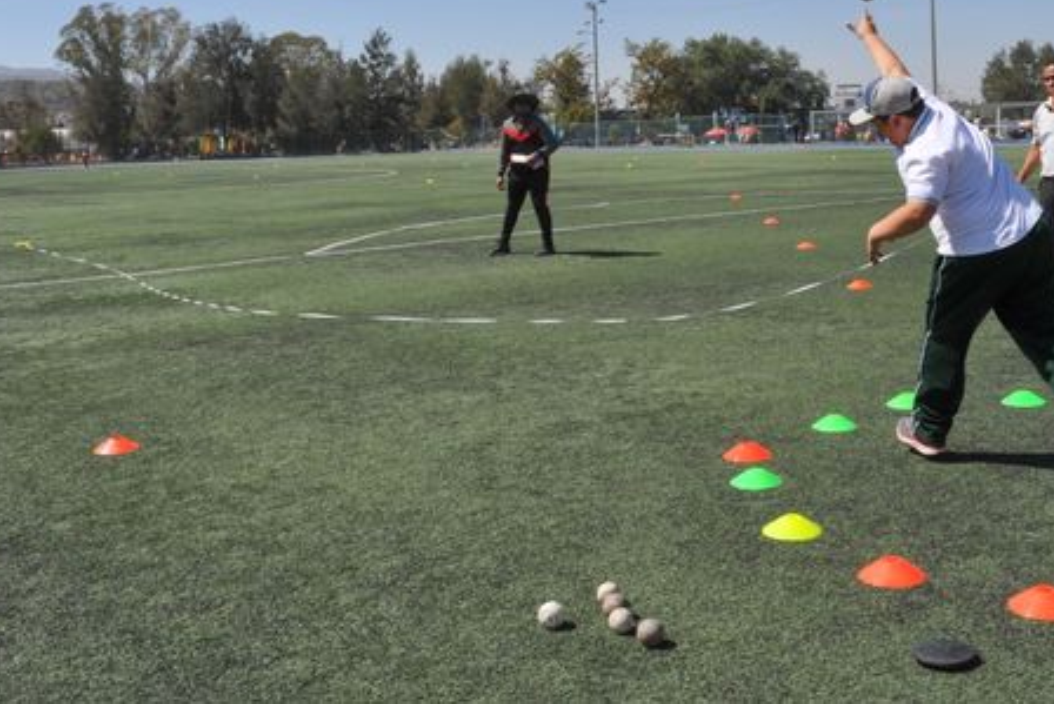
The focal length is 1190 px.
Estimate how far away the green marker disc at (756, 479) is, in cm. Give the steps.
Edge pixels: (730, 479), (782, 479)
Real span ≈ 24.0 cm
Span in pixels = 782 − 730 = 52 px
Distance from the camera = focal length × real span / span in pixels = 1190 × 24.0 / 52 = 549.2 cm
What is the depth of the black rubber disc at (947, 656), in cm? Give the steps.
Edge pixels: (912, 654), (981, 654)
Real span ≈ 20.7 cm
Span in pixels = 981 − 912 = 69 px
Distance from the camera = focal length × real span / span in pixels = 1190 × 20.7 / 69 = 357.0 cm
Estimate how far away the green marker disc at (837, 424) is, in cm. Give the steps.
Edge pixels: (812, 424), (857, 424)
Real span ≈ 23.7 cm
Span in pixels = 857 − 812 = 45 px
Distance from the camera = focal length × real span / span in pixels = 1190 × 23.7 / 45 = 626.7 cm
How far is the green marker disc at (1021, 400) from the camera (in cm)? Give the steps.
Edge pixels: (1001, 399), (1046, 399)
Real span ≈ 25.9 cm
Span in pixels = 1046 − 1001 = 45 px
Distance from the camera = focal length × real span / span in pixels = 1190 × 25.9 / 45 = 684.9 cm
